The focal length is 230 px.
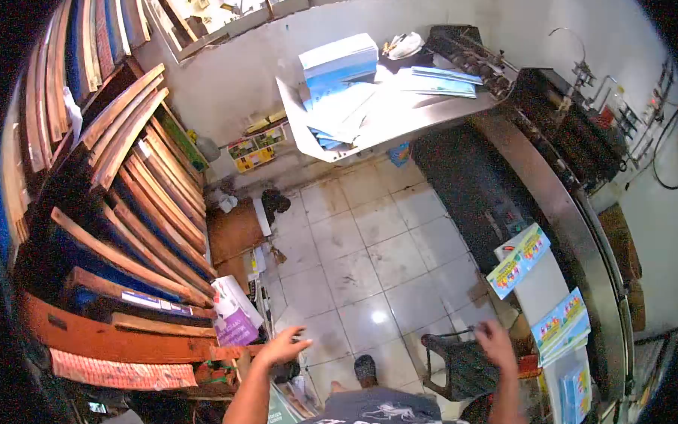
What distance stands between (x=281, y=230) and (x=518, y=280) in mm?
1445

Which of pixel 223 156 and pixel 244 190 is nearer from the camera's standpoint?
pixel 223 156

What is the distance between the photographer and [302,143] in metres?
0.665

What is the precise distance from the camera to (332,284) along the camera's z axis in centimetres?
135.4

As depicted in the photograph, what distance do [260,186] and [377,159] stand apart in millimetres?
840

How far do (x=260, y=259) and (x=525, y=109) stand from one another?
5.529ft

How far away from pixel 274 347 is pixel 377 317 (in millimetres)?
949

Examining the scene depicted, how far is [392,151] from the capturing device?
1569mm

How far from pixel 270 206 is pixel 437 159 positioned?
3.931ft

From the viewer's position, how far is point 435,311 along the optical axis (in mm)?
1183

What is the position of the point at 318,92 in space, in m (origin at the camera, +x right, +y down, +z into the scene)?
(-0.088, -0.481, 0.843)

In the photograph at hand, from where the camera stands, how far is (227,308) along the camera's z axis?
0.975 meters

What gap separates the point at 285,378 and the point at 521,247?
130.1 centimetres

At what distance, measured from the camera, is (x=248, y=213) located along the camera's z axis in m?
1.532

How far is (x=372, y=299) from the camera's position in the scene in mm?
1290

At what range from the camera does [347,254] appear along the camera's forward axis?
1429mm

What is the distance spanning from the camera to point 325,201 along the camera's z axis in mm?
1593

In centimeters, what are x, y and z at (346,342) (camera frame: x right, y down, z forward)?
(3.9, 75.4, 119.0)

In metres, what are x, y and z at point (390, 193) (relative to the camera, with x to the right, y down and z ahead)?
(0.355, -0.130, 1.556)
